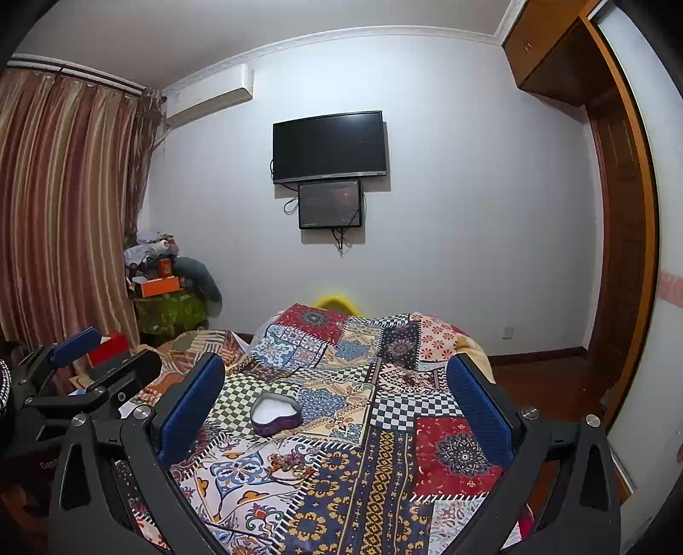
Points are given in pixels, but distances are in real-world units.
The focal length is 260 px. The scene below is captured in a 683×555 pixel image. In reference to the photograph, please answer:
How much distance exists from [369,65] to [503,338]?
2.133m

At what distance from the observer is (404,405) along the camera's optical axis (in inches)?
18.90

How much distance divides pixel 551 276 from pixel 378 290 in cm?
128.1

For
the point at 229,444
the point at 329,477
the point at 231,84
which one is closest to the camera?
the point at 329,477

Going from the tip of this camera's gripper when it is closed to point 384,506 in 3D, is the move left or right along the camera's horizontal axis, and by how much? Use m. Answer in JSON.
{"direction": "right", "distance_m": 0.066}

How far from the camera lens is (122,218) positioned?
159.1cm

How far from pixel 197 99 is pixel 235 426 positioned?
2.249m

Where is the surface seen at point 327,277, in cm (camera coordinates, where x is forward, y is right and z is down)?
(172.9, -3.7, -3.4)

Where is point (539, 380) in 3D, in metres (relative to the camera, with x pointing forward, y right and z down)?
(1.314, 1.424, 0.677)

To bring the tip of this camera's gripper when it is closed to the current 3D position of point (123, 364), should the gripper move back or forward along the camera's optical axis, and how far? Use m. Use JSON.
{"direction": "back", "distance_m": 0.025}

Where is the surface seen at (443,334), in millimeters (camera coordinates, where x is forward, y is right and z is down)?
(852, 384, 181)

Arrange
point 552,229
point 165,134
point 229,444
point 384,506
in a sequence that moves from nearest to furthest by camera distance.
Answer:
point 384,506 < point 229,444 < point 552,229 < point 165,134

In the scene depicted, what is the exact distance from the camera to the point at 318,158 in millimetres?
1515

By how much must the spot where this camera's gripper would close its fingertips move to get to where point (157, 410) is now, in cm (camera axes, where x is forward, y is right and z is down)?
(-6.1, -6.1, 0.7)

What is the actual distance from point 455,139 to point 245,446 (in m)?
1.810

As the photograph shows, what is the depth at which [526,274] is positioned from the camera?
1.433m

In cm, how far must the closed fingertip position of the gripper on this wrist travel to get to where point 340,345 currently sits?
79.3

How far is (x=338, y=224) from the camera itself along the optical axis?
1567mm

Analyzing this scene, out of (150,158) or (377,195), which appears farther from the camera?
(150,158)

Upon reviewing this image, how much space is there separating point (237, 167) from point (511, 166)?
1.905m

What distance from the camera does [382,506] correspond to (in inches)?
9.49

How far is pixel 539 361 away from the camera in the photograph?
151.7 cm

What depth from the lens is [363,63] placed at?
137.1 cm

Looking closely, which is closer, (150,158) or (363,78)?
(363,78)

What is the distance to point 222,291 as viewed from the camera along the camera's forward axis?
191.2 cm

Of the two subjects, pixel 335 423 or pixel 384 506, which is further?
pixel 335 423

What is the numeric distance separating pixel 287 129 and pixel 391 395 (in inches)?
64.96
